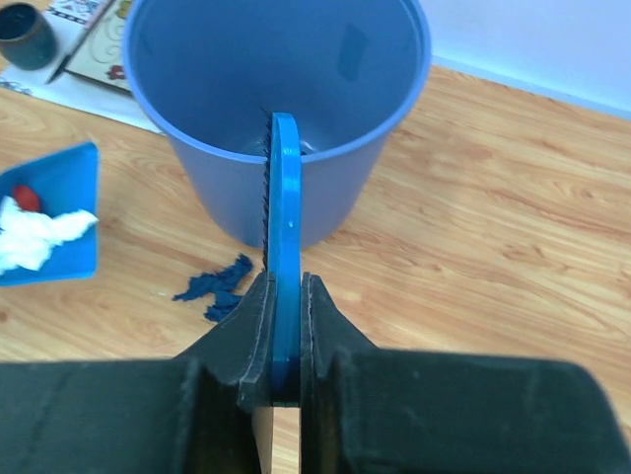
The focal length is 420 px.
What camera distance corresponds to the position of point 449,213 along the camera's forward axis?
591mm

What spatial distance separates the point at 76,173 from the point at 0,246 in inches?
3.42

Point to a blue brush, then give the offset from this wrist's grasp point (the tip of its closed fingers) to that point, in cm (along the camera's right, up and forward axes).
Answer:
[284,197], offset (0.6, 3.0, -1.3)

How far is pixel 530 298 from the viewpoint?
0.55 metres

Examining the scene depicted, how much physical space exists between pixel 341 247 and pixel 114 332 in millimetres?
303

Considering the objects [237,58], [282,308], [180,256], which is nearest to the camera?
[282,308]

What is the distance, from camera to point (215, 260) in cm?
54.2

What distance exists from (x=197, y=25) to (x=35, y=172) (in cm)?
20.5

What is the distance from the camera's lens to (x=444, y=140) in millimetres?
635

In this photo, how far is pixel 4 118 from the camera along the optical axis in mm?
598

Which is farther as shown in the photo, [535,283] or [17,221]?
[535,283]

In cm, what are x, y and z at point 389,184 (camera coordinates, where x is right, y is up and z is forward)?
(10.3, 7.4, 60.2)

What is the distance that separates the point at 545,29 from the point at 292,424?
0.63 metres

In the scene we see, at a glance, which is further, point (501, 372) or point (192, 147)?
point (192, 147)

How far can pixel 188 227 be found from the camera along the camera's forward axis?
55.6cm

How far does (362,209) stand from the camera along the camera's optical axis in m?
0.58

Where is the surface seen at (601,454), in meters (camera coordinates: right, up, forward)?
(0.020, -0.015, 0.031)

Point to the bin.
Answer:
(207, 197)

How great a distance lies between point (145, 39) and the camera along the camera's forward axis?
34.0 cm
